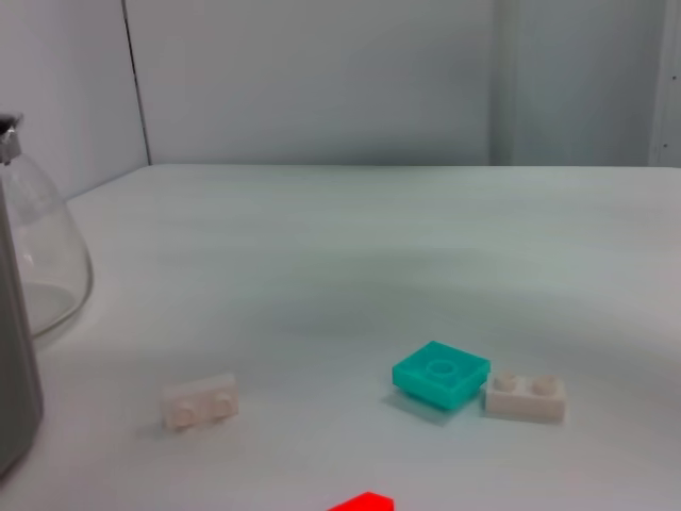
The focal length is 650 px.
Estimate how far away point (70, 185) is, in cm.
64.4
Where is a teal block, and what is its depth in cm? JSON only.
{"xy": [441, 373], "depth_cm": 28.7}
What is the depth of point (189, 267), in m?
0.451
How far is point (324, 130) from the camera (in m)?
0.729
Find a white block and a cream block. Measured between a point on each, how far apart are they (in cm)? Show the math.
White block: pixel (525, 396), depth ≈ 26.7 cm
Cream block: pixel (199, 402), depth ≈ 27.5 cm
Difference in the image plane ≈ 13.5 cm
Depth difference = 27.5 - 26.7 = 0.8 cm
Straight-line distance = √(difference in the image plane² + depth difference²) = √(13.5² + 0.8²) = 13.5 cm
